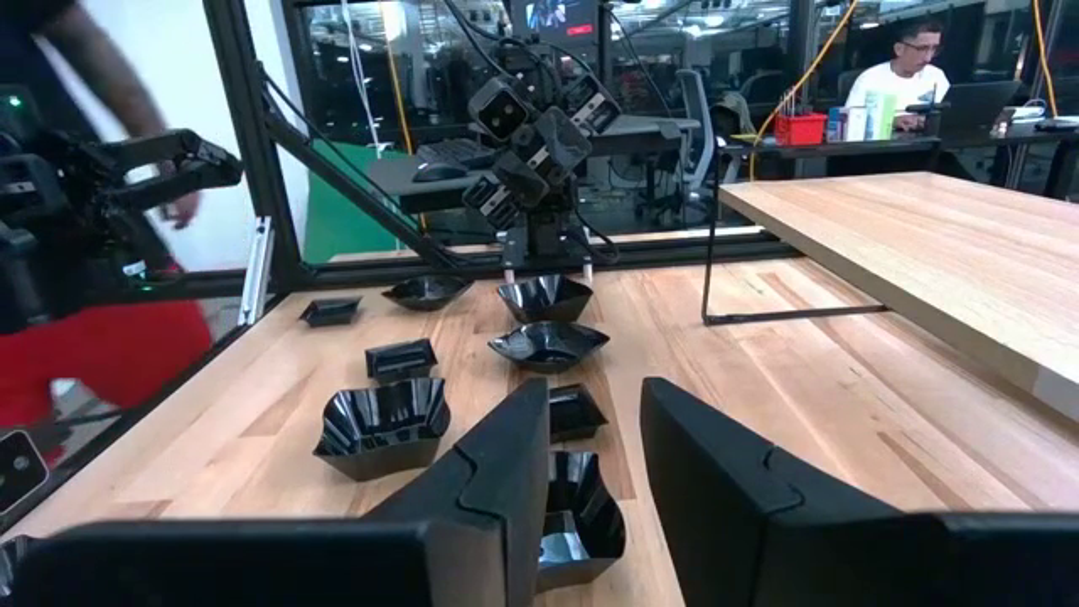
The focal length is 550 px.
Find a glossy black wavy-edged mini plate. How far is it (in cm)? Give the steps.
Position in the image: (545, 297)
Opposite edges: (505, 300), (591, 297)
Apparent size = sqrt((591 - 505)^2 + (300 - 297)^2) = 86 px
Real size: about 9.5 cm
Distance from the camera = focal length * real size / apparent size = 550 * 9.5 / 86 = 60.8 cm
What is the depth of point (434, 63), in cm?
338.1
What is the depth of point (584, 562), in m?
0.260
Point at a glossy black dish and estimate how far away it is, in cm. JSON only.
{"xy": [383, 422], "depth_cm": 40.8}
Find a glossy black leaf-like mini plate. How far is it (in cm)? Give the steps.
Position in the image: (422, 294)
Opposite edges: (381, 293), (461, 293)
Apparent size = 461 - 381 = 80 px
Real size: about 10.1 cm
Distance from the camera = focal length * real size / apparent size = 550 * 10.1 / 80 = 69.4 cm
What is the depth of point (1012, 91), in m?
2.386
